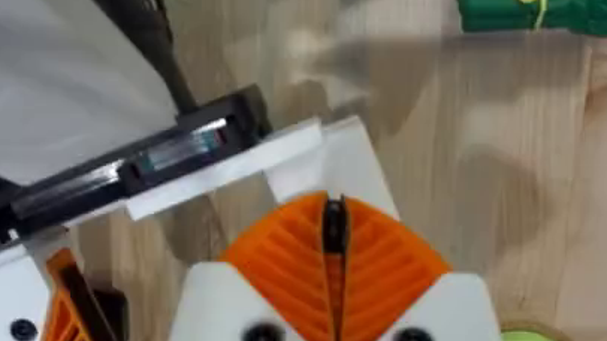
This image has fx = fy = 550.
**What's the z-distance of the green vegetable @ (546,6) from the camera? Roughly is fine. Answer in a sentence.**
From the viewpoint of this photo, the green vegetable @ (546,6) is 31 cm away.

**distance camera the surface at (166,85)
Roughly is fine. Answer in a sentence.**
The depth of the surface at (166,85) is 19 cm.

**At what distance from the camera does the surface at (525,174) appear? Roughly is fine. Answer in a sentence.**
The distance between the lens and the surface at (525,174) is 35 cm.

**distance from camera to the surface at (579,178)? Roughly is fine. Answer in a sentence.**
Measured from the camera, the surface at (579,178) is 35 cm away.

**Please estimate how far the surface at (498,322) lies from the green vegetable @ (546,6). Roughly is fine. Answer in a sentence.**
A straight line from the surface at (498,322) to the green vegetable @ (546,6) would be 21 cm long.

**i need the depth for the surface at (229,26)
Roughly is fine. Answer in a sentence.**
The z-distance from the camera to the surface at (229,26) is 37 cm.

